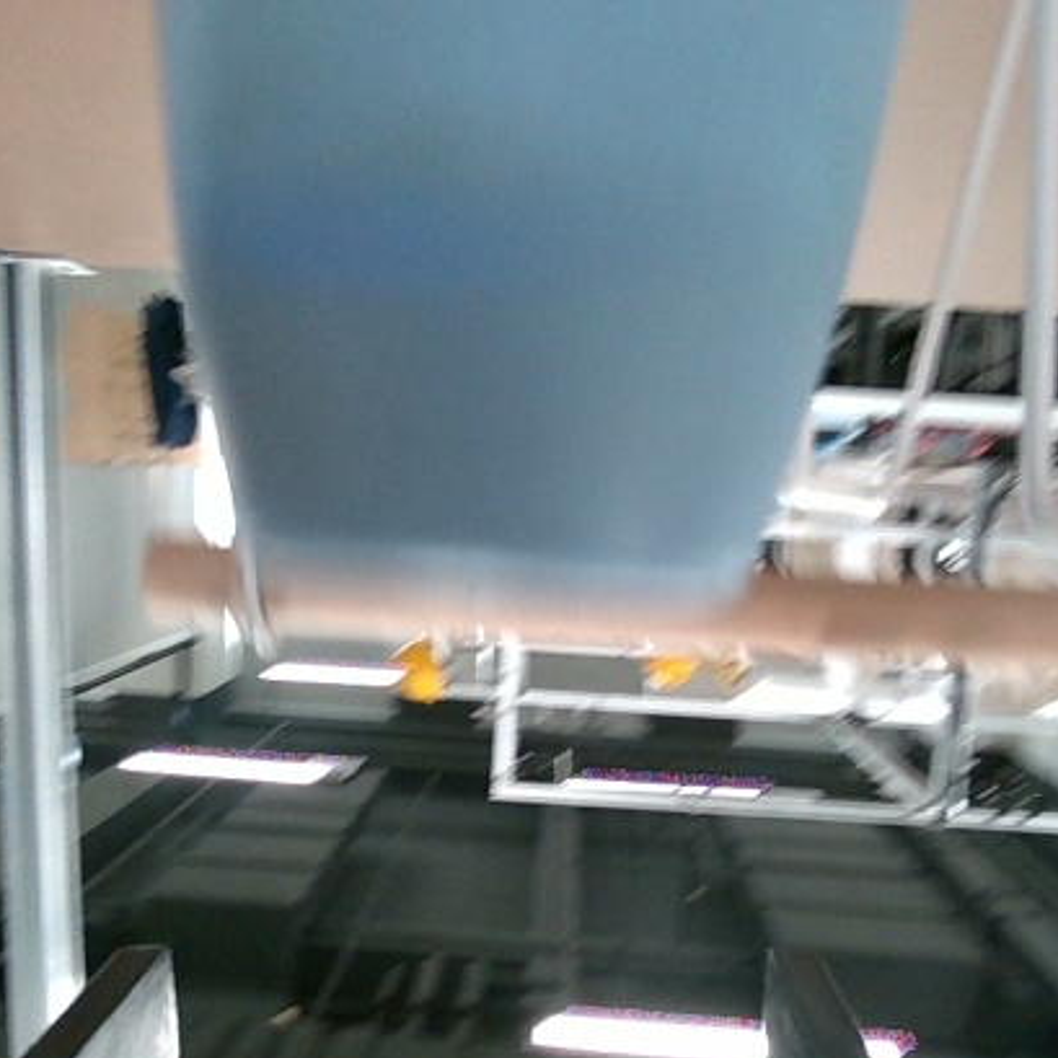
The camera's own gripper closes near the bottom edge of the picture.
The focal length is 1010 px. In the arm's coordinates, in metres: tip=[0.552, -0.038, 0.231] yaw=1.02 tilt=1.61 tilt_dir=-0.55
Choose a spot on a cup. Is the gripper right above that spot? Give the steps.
Cup: at (526, 285)
Where the gripper would land: (491, 606)
Gap right in the image ≈ 0.003 m
Gap up in the image ≈ 0.012 m
Image right, in the arm's axes = (cos(yaw), sin(yaw)) = (cos(1.02), sin(1.02)) = (0.523, 0.852)
Image up, in the arm's axes = (-sin(yaw), cos(yaw)) = (-0.852, 0.523)
Move = gap right × image right + gap up × image up = 0.003 × (0.523, 0.852) + 0.012 × (-0.852, 0.523) = (-0.009, 0.009) m
New position = tip + move = (0.552, -0.038) + (-0.009, 0.009) = (0.543, -0.029) m
Distance to move = √((-0.009)² + 0.009²) = 0.013 m
Lined up (within 0.02 m)? 0.013 < 0.02, so yes
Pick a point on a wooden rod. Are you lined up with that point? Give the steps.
Wooden rod: at (1043, 616)
Where the gripper would land: (491, 606)
Gap right in the image ≈ 0.085 m
Gap up in the image ≈ 0.003 m
Image right, in the arm's axes = (cos(yaw), sin(yaw)) = (cos(1.02), sin(1.02)) = (0.523, 0.852)
Image up, in the arm's axes = (-sin(yaw), cos(yaw)) = (-0.852, 0.523)
Move = gap right × image right + gap up × image up = 0.085 × (0.523, 0.852) + 0.003 × (-0.852, 0.523) = (0.042, 0.074) m
New position = tip + move = (0.552, -0.038) + (0.042, 0.074) = (0.594, 0.036) m
Distance to move = √(0.042² + 0.074²) = 0.085 m
Lined up (within 0.02 m)? 0.085 ≥ 0.02, so no
